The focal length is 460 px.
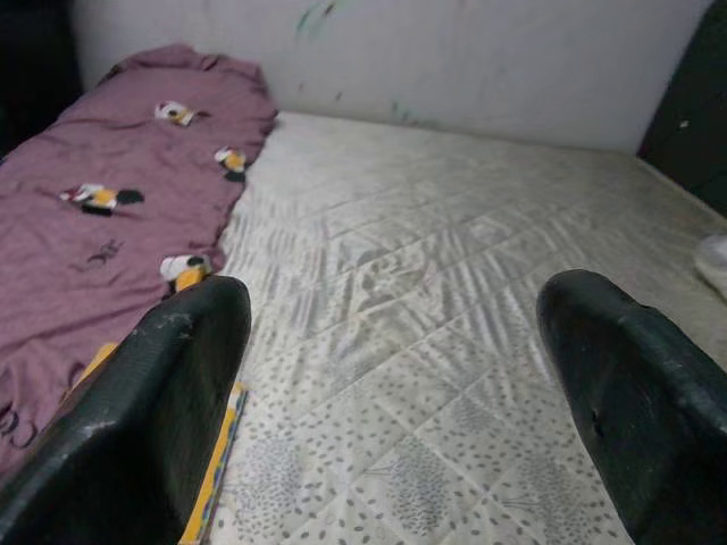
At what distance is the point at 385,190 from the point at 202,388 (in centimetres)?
99.4

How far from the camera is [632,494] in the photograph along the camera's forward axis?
7.1cm

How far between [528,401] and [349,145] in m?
0.878

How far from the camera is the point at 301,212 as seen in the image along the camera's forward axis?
2.983ft

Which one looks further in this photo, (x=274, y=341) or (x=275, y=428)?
(x=274, y=341)

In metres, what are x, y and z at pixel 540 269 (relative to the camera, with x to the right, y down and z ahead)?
(0.322, -0.008, 0.852)

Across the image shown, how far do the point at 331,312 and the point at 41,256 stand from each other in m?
0.427

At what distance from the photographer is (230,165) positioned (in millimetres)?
977

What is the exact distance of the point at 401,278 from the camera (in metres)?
0.768

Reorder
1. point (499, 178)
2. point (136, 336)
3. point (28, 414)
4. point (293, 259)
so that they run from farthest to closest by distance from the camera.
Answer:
point (499, 178) > point (293, 259) > point (28, 414) > point (136, 336)

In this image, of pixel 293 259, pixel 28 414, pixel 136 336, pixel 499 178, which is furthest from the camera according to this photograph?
pixel 499 178

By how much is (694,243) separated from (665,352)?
1202 mm

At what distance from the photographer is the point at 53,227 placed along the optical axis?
735 millimetres

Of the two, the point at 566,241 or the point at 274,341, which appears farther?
the point at 566,241

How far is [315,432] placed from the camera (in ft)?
1.659

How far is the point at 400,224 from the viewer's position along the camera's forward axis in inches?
36.29

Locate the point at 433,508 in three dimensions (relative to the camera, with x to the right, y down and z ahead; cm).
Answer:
(6.6, 22.9, 45.1)

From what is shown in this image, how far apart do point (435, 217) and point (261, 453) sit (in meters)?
0.628

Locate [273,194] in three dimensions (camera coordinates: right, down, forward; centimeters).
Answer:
(-19.1, -16.4, 95.8)

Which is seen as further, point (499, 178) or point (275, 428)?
point (499, 178)

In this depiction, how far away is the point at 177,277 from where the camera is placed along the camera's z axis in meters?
0.651

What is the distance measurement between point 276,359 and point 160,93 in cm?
93.3

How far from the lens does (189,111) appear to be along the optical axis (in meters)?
1.181
